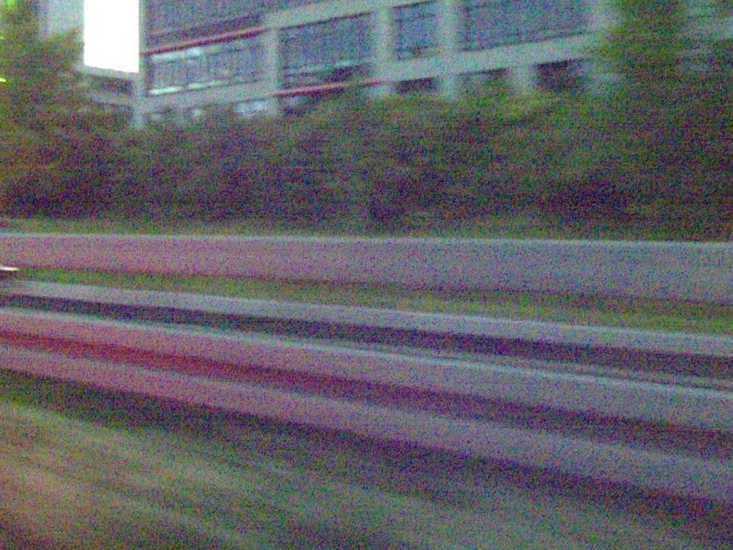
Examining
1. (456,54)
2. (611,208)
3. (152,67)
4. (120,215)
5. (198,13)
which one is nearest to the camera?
(611,208)

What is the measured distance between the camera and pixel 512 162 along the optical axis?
2782 cm

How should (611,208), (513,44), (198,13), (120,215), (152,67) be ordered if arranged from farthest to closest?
(152,67)
(198,13)
(513,44)
(120,215)
(611,208)

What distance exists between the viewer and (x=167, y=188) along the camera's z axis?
35543mm

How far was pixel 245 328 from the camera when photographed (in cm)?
1120

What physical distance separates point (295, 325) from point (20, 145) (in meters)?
26.9

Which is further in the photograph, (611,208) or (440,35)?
(440,35)

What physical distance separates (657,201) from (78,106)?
24369 mm

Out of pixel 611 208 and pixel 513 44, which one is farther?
pixel 513 44

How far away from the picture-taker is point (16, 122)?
3624 centimetres

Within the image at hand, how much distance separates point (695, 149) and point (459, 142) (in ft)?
30.7

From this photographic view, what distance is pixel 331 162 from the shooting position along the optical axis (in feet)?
104

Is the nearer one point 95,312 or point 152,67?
point 95,312

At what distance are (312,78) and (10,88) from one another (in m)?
14.8

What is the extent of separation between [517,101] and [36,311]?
66.1 feet

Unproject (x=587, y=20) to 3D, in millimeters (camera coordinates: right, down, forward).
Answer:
(8718, -9800, 35777)

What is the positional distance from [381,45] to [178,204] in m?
12.7

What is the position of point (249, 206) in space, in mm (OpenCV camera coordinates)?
(-4522, -2524, 33780)

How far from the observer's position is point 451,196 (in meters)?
28.6

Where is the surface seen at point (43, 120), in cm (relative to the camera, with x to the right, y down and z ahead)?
(-1332, -613, 3511)

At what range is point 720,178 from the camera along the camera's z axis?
24449 mm

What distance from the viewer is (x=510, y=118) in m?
29.2

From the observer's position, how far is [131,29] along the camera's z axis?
165ft
